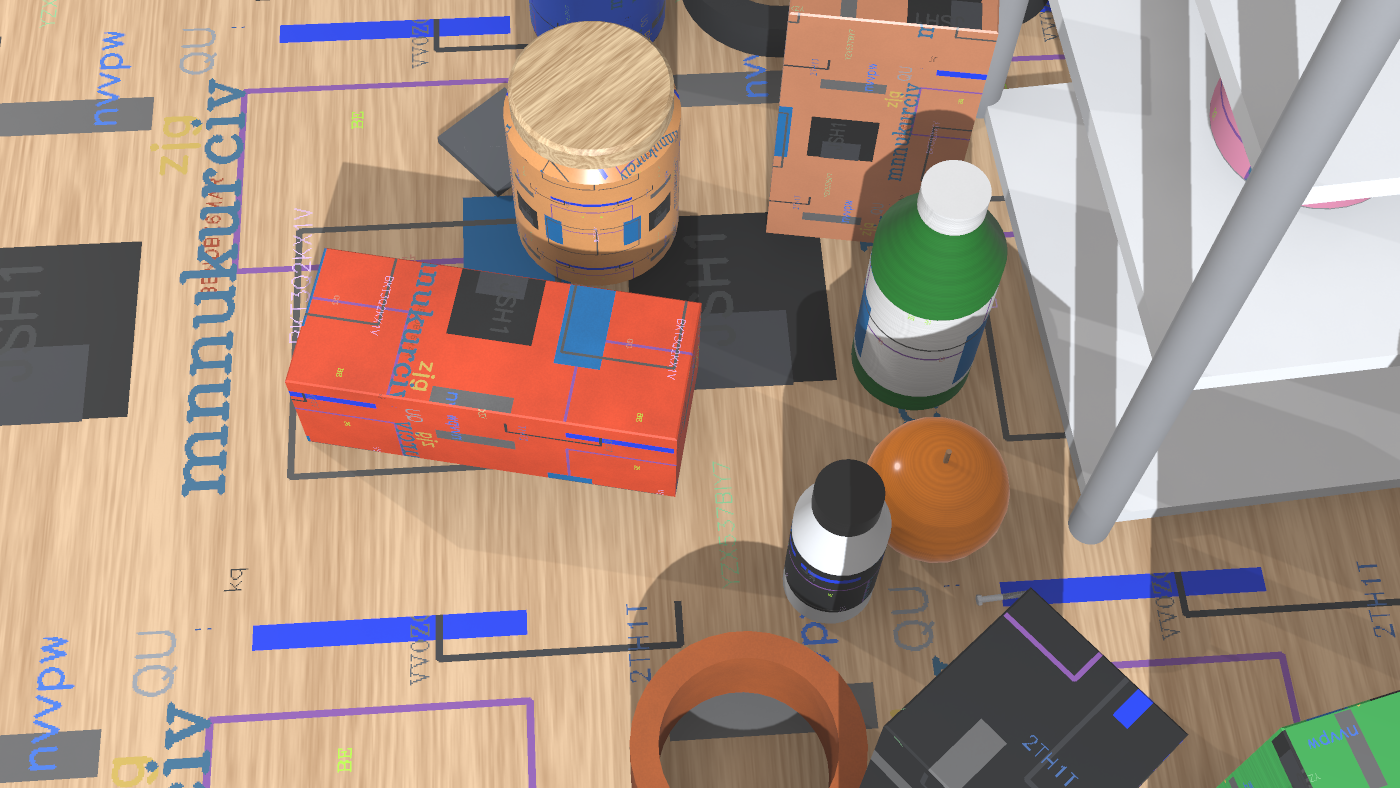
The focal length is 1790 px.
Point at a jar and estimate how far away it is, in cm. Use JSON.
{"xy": [594, 152], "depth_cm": 80.4}
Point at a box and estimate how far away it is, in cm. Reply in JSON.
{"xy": [872, 107], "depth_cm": 82.0}
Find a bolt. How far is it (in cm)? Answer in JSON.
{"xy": [998, 597], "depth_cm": 83.2}
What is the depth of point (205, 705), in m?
0.803
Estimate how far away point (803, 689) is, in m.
0.778
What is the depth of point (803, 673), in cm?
76.6
